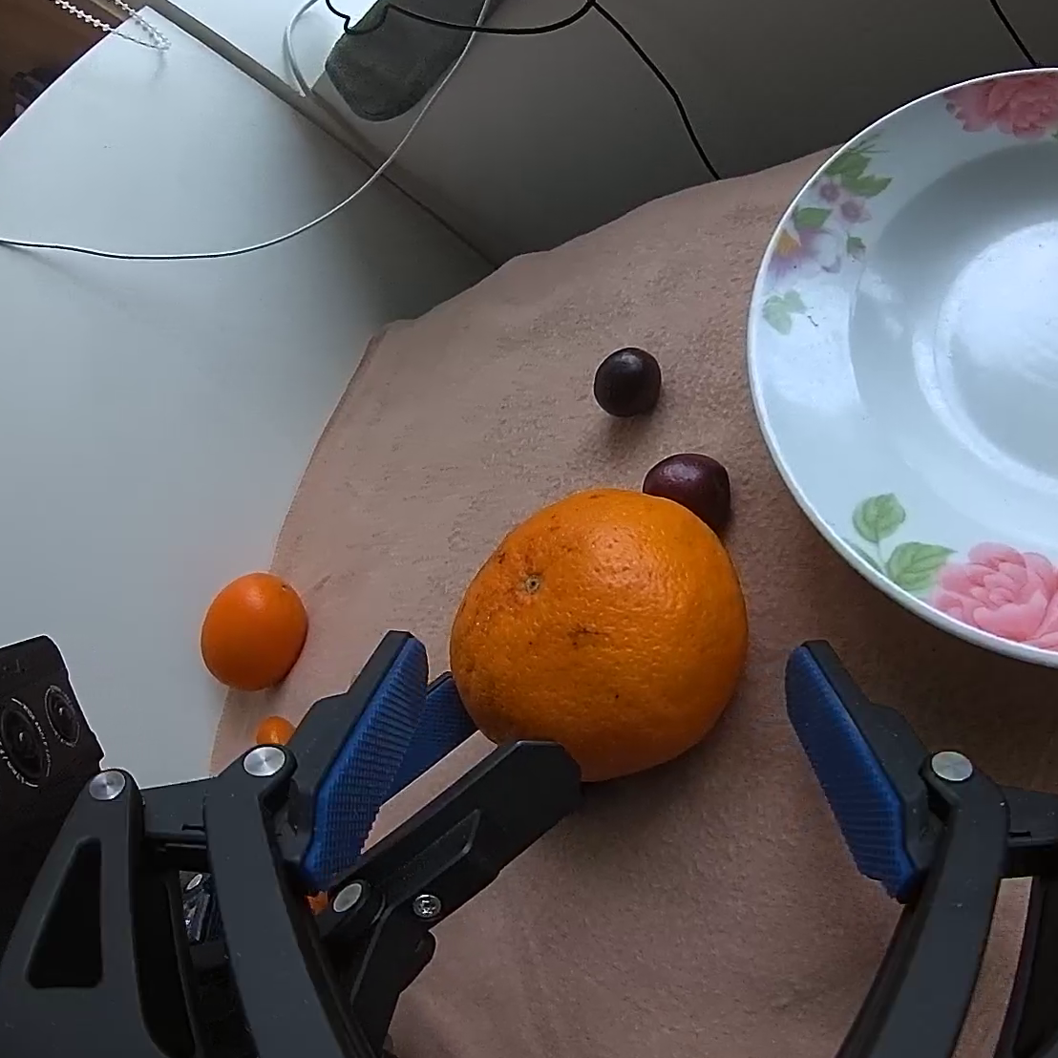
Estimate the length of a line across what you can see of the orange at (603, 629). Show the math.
Physical size ≈ 6.5 cm
Edges: (475, 575), (735, 685)
Size in the image = √((735 - 475)² + (685 - 575)²) = 282 px
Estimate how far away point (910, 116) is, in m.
0.141
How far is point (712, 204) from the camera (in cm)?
23.7
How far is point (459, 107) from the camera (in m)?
0.372
